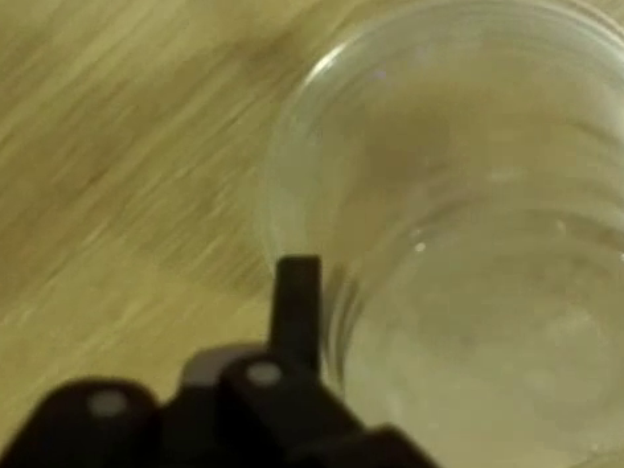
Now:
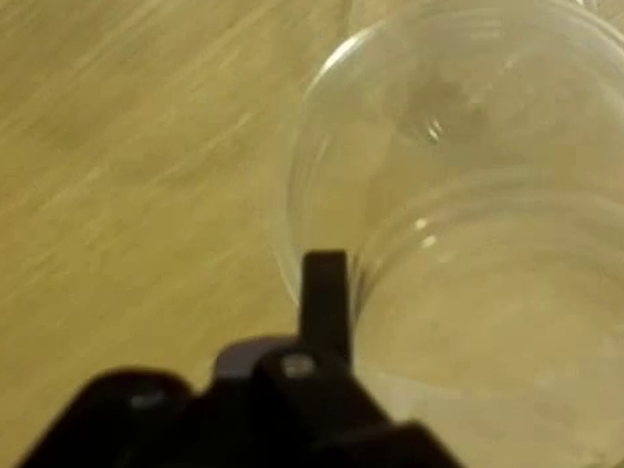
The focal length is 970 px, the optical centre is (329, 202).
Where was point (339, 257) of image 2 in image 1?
on the gripper
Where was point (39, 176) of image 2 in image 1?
out of view
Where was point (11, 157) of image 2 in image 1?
out of view
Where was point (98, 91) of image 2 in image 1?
out of view
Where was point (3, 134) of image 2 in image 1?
out of view
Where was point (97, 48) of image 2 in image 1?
out of view
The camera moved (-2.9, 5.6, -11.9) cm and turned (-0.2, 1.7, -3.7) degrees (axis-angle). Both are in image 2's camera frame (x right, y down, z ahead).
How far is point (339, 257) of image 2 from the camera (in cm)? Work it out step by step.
In image 1: it moves with the camera, so can't triangulate
Estimated depth ≈ 15.8 cm
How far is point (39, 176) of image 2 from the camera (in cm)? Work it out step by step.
In image 1: out of view, so can't triangulate
Estimated depth ≈ 37.6 cm
